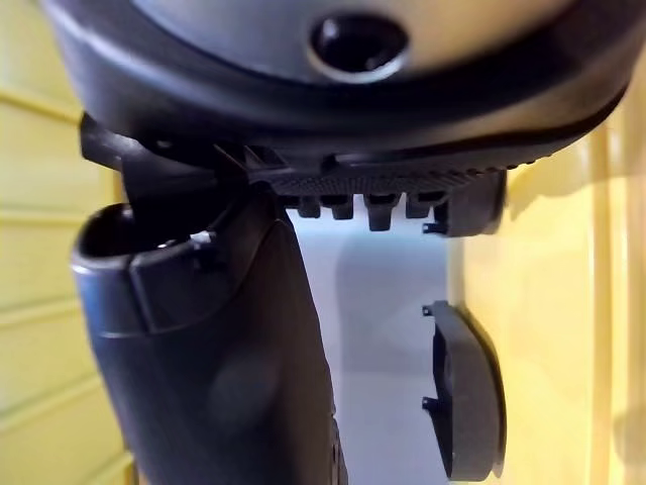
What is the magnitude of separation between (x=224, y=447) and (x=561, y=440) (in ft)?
0.51

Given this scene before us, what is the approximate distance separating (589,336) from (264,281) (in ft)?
0.45

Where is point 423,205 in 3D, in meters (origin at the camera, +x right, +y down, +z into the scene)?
(0.033, -0.015, 0.109)

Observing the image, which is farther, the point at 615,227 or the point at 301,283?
the point at 615,227

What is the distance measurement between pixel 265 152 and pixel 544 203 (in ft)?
0.51

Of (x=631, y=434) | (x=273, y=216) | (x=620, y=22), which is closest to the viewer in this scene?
(x=620, y=22)

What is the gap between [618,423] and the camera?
107mm

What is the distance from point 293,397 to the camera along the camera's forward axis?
0.07 metres

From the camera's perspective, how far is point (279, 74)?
0.05 meters

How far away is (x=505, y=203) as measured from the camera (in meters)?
0.21

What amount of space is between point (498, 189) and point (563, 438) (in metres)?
0.14

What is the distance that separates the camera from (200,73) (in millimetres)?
47

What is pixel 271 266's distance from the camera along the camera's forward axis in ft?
0.21

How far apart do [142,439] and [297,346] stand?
3.3 centimetres

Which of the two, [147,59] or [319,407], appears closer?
[147,59]

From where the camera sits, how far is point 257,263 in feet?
0.20

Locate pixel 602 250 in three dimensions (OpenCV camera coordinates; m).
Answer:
(0.104, 0.001, 0.117)

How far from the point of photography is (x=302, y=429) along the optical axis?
0.07m

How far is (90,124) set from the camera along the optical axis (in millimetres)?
61

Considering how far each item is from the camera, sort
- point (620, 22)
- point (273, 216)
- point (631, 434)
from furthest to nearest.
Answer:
point (631, 434) > point (273, 216) > point (620, 22)

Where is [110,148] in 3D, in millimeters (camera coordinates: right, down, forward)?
(-44, -20, 61)

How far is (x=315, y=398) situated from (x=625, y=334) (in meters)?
0.11
